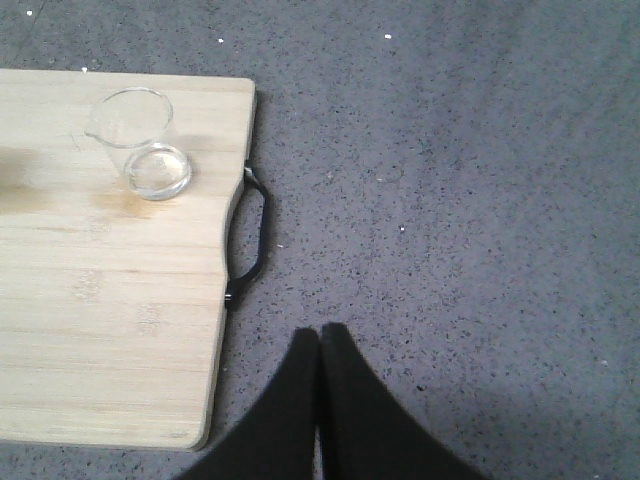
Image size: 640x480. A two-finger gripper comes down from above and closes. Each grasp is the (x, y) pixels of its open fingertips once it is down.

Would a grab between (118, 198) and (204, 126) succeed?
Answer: Yes

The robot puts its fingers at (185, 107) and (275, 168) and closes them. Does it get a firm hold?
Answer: No

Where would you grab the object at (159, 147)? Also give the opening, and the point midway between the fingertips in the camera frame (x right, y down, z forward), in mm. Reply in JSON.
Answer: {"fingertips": [[84, 165], [196, 126]], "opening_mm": 75, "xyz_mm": [-120, -55, 324]}

